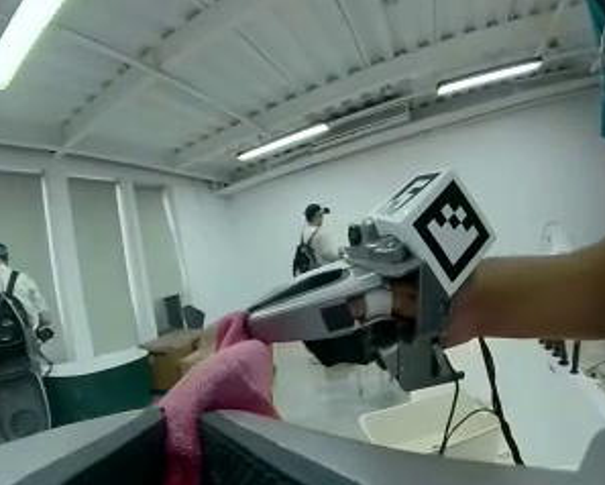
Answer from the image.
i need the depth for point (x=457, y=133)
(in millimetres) 4588 millimetres.
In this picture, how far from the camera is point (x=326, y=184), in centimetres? Roughly 521.5 centimetres from the viewpoint.
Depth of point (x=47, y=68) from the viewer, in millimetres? Close to 1615 millimetres.
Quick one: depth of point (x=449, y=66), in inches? 138.3 inches or so.
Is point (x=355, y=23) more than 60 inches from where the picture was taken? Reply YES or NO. YES
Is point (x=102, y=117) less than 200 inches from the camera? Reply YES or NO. YES
